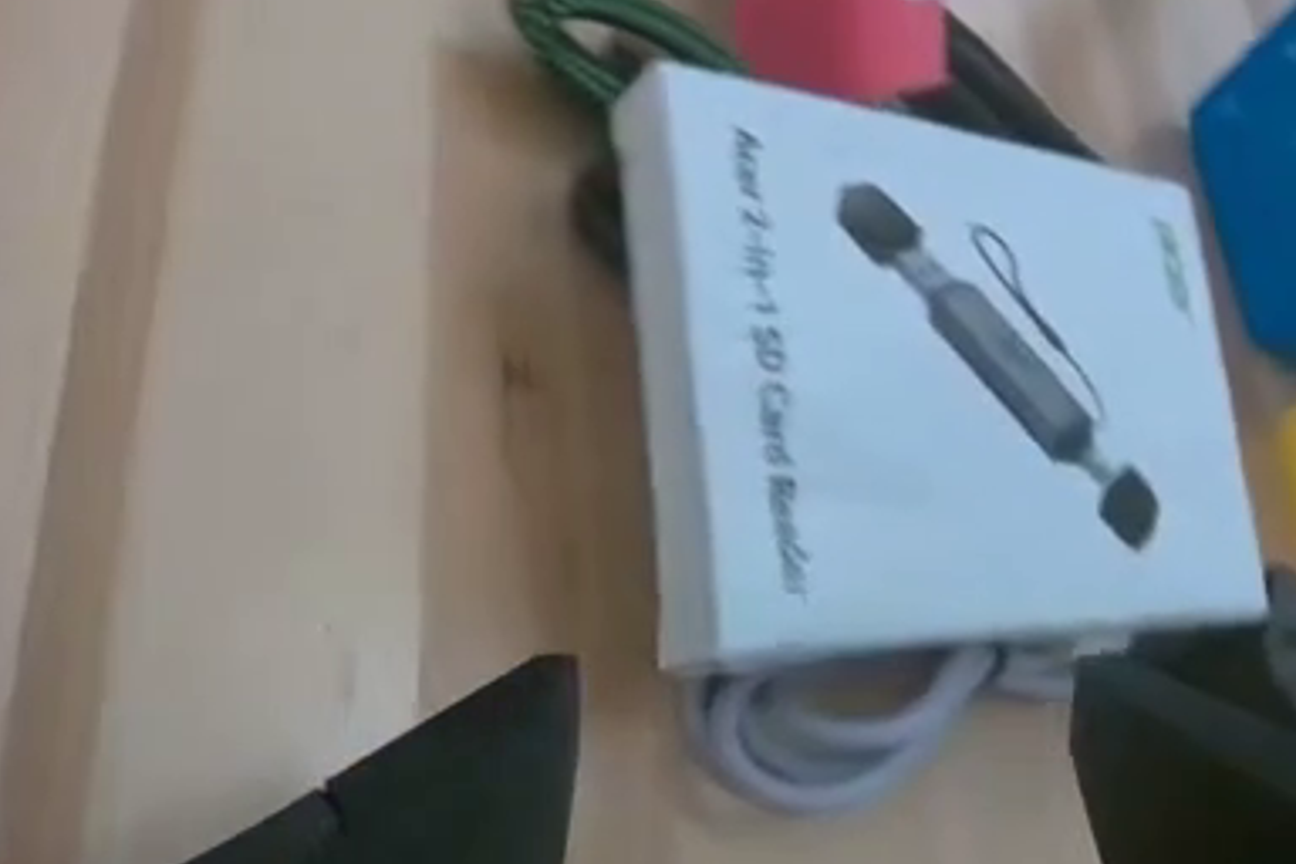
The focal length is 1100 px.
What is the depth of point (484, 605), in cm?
15.1
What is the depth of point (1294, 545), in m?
0.31
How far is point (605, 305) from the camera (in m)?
0.18
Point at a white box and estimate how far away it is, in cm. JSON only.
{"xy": [875, 521], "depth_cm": 15.7}
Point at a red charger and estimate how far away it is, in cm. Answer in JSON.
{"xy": [838, 8], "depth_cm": 19.9}
